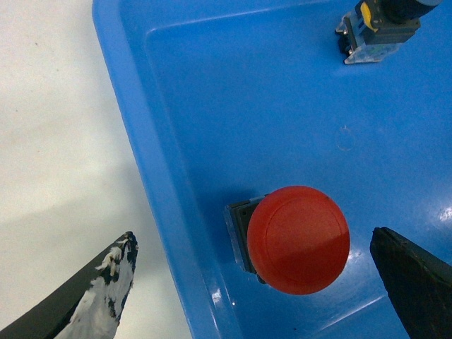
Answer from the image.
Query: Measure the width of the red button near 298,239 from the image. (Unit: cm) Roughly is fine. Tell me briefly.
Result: The red button near 298,239 is approximately 4 cm in width.
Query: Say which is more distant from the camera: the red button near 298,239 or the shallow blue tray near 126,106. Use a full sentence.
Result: Comparing the shallow blue tray near 126,106 and the red button near 298,239, the more distant object is the shallow blue tray.
